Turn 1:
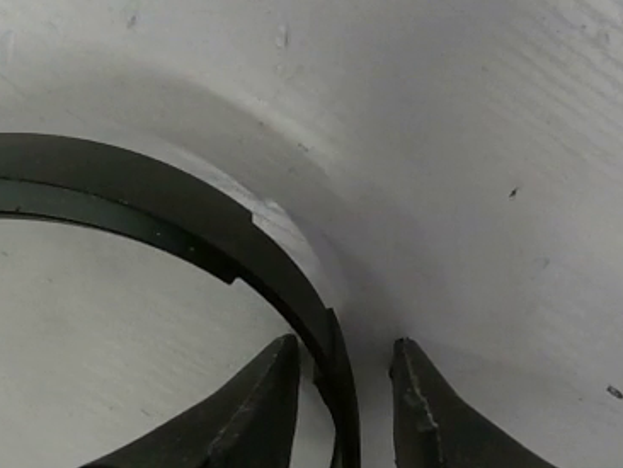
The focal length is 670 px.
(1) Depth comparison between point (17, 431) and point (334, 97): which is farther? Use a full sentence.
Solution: When point (17, 431) and point (334, 97) are compared by camera distance, the farther is point (17, 431).
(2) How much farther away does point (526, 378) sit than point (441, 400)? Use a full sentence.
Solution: The extra depth of point (526, 378) over point (441, 400) is 4.2 cm.
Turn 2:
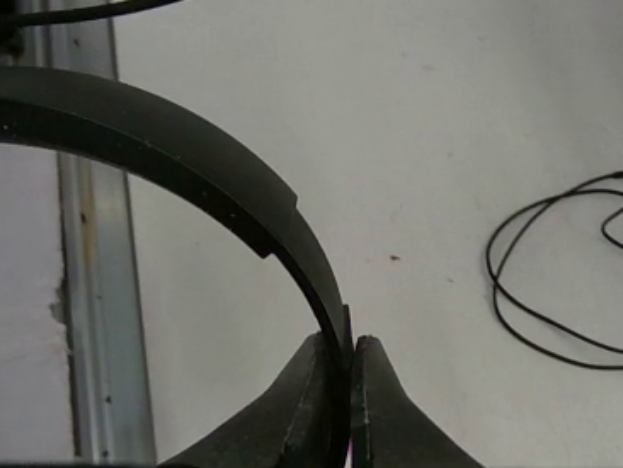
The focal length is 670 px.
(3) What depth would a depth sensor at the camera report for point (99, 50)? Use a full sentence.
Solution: The camera depth at point (99, 50) is 47.2 cm.
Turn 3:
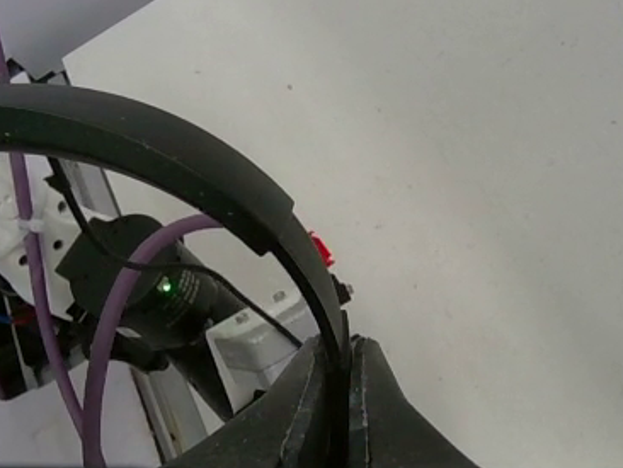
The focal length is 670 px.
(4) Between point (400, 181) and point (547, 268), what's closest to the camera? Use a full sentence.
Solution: Measured from the camera, the closer of point (400, 181) and point (547, 268) is point (547, 268).
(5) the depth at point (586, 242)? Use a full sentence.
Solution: In camera coordinates, point (586, 242) has a depth of 49.3 cm.
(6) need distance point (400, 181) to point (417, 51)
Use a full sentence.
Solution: Between point (400, 181) and point (417, 51), the distance is 14.9 cm.
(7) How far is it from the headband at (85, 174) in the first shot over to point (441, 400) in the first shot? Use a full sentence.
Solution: The distance from the headband at (85, 174) in the first shot to point (441, 400) in the first shot is 7.0 cm.
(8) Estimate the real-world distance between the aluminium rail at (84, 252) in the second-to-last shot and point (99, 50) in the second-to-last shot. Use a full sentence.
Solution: The segment joining the aluminium rail at (84, 252) in the second-to-last shot and point (99, 50) in the second-to-last shot has a length of 14.9 cm.
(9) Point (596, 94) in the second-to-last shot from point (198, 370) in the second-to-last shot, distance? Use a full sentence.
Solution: Point (596, 94) in the second-to-last shot and point (198, 370) in the second-to-last shot sit about 31.1 cm from each other.
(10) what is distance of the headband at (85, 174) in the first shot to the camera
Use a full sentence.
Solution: The z-distance from the camera to the headband at (85, 174) in the first shot is 11.7 cm.
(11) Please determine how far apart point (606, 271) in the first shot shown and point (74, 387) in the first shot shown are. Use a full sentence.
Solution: The Euclidean distance from point (606, 271) in the first shot shown to point (74, 387) in the first shot shown measures 12.7 cm.
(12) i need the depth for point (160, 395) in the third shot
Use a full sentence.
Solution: Along the camera's viewing axis, point (160, 395) in the third shot is 55.9 cm out.
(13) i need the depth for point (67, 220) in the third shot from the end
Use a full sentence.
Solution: Along the camera's viewing axis, point (67, 220) in the third shot from the end is 11.5 cm out.
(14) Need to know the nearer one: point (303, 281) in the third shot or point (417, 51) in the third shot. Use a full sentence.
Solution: Between point (303, 281) in the third shot and point (417, 51) in the third shot, the one that comes first in depth is point (303, 281) in the third shot.
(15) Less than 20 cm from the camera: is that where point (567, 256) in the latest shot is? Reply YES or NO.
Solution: NO
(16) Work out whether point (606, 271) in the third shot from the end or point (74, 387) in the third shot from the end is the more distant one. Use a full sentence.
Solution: Of point (606, 271) in the third shot from the end and point (74, 387) in the third shot from the end, the one with the larger depth is point (74, 387) in the third shot from the end.
